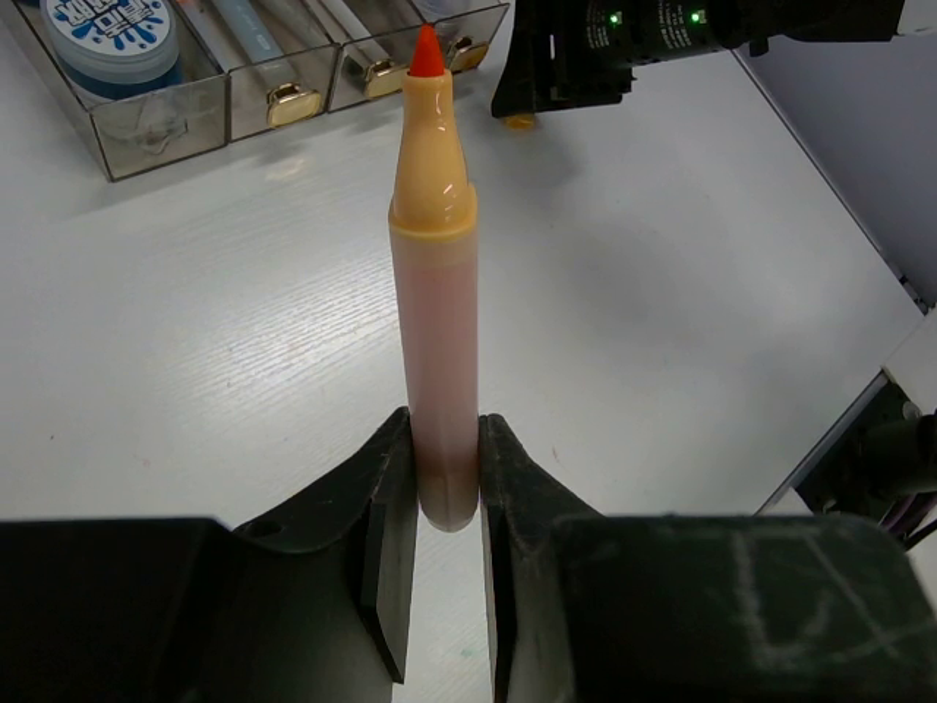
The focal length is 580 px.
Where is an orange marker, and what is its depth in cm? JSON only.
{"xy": [434, 205], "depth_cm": 8.0}
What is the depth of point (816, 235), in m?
0.608
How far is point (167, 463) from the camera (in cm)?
30.6
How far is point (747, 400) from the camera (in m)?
0.490
